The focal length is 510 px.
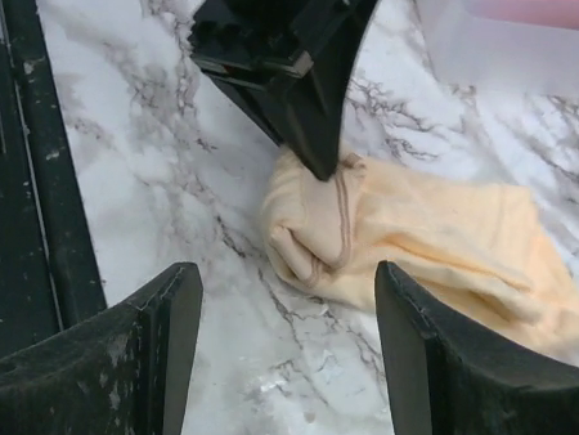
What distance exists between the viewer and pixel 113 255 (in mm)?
262

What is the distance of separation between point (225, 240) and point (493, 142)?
0.20m

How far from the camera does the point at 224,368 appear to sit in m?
0.23

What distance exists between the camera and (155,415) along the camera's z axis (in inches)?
4.13

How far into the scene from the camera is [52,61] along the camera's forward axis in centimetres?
34.3

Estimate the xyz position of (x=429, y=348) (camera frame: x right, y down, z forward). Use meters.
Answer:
(0.023, 0.022, 0.084)

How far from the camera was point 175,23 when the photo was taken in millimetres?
385

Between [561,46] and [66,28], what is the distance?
1.170 feet

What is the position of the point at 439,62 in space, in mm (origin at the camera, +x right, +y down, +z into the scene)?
(113, -117, 375)

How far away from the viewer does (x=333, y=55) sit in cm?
24.8

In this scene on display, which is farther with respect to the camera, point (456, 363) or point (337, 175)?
point (337, 175)

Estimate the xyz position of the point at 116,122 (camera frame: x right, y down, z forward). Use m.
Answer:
(-0.108, -0.059, 0.317)

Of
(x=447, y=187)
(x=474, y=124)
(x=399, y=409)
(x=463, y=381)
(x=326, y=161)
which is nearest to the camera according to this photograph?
(x=463, y=381)

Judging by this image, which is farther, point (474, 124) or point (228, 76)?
point (474, 124)

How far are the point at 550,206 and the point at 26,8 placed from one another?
0.40 metres

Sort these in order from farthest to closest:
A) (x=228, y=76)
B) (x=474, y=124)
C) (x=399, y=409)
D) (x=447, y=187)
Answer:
(x=474, y=124)
(x=447, y=187)
(x=228, y=76)
(x=399, y=409)

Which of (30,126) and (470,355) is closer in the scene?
(470,355)

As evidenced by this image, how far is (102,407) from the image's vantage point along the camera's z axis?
80mm

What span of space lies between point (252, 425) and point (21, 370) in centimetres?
16.4

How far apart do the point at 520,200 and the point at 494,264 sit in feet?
0.21

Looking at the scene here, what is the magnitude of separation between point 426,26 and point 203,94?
198mm

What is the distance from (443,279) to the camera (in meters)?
0.25

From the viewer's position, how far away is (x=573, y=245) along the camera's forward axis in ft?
0.98
